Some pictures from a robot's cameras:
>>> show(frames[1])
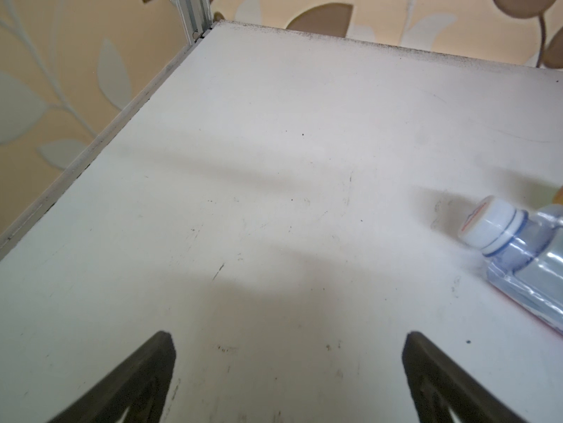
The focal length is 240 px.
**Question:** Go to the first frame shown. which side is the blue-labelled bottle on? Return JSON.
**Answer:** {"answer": "right"}

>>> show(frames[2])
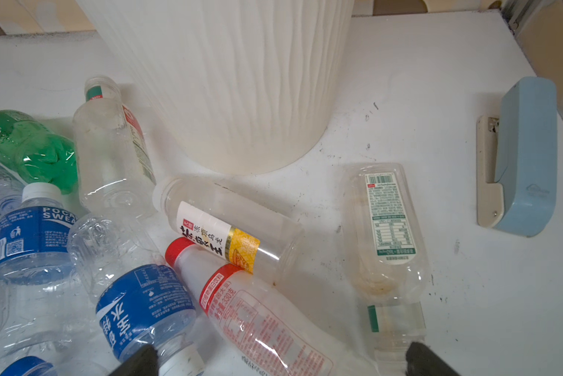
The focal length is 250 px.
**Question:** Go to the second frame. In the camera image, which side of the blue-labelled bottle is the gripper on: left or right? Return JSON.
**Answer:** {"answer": "right"}

